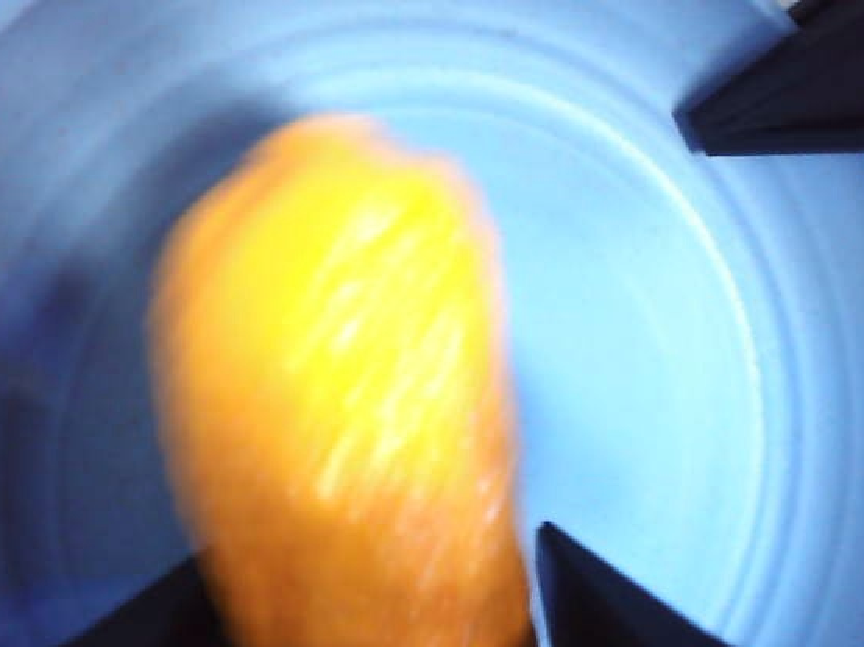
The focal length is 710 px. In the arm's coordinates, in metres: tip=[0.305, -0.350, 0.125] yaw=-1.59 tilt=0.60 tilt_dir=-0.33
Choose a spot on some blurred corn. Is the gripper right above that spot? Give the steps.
Blurred corn: at (353, 451)
Going straight down, the gripper lands at: (399, 545)
Gap right in the picture ≈ -0.012 m
Gap up in the picture ≈ 0.013 m
Picture right, in the arm's axes = (cos(yaw), sin(yaw)) = (cos(-1.59), sin(-1.59)) = (-0.019, -1.000)
Picture up, in the arm's axes = (-sin(yaw), cos(yaw)) = (1.000, -0.019)
Move = gap right × picture right + gap up × picture up = -0.012 × (-0.019, -1.000) + 0.013 × (1.000, -0.019) = (0.013, 0.012) m
Goal = tip + move = (0.305, -0.350) + (0.013, 0.012) = (0.318, -0.338) m
Distance to move = √(0.013² + 0.012²) = 0.018 m
Lined up (within 0.02 m)? 0.018 < 0.02, so yes
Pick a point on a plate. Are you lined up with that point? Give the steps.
Plate: at (696, 390)
Going straight down, the gripper lands at: (399, 545)
Gap right in the picture ≈ 0.075 m
Gap up in the picture ≈ 0.033 m
Picture right, in the arm's axes = (cos(yaw), sin(yaw)) = (cos(-1.59), sin(-1.59)) = (-0.019, -1.000)
Picture up, in the arm's axes = (-sin(yaw), cos(yaw)) = (1.000, -0.019)
Move = gap right × picture right + gap up × picture up = 0.075 × (-0.019, -1.000) + 0.033 × (1.000, -0.019) = (0.032, -0.076) m
Goal = tip + move = (0.305, -0.350) + (0.032, -0.076) = (0.337, -0.426) m
Distance to move = √(0.032² + (-0.076)²) = 0.082 m
Lined up (within 0.02 m)? 0.082 ≥ 0.02, so no
